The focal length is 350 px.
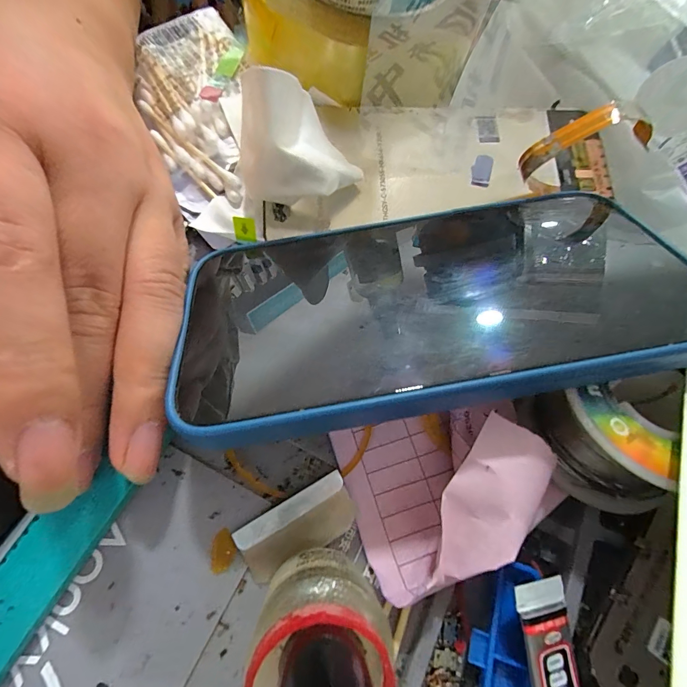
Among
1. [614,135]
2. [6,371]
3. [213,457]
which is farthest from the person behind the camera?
[614,135]

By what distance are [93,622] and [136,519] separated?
0.028 m

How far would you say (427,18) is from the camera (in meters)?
0.160

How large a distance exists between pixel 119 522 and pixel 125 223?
9.3cm

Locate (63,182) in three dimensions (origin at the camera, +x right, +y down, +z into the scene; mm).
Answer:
(-70, -41, 89)

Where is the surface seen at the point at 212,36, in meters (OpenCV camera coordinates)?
(-0.065, -0.153, 0.176)

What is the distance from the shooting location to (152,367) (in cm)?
10.3

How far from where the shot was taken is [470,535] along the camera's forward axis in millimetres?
101

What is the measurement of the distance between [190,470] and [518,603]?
109mm

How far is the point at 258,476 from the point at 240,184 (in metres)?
0.119

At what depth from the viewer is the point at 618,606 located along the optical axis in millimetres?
108

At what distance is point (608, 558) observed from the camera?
115 mm

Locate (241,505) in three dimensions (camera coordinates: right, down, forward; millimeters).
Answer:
(-34, 55, 120)

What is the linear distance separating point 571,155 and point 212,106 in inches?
6.55

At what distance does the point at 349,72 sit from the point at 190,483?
0.178 metres

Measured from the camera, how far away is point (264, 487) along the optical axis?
0.403 ft

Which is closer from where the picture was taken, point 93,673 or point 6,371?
point 6,371

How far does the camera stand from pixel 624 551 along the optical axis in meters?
0.115

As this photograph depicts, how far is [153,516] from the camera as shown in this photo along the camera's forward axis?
0.383 ft

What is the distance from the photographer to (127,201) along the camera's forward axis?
0.102 meters

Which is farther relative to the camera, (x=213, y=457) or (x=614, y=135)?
(x=614, y=135)

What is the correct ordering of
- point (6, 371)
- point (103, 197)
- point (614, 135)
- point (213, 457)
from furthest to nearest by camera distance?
1. point (614, 135)
2. point (213, 457)
3. point (103, 197)
4. point (6, 371)

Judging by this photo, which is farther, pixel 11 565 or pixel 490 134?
pixel 490 134
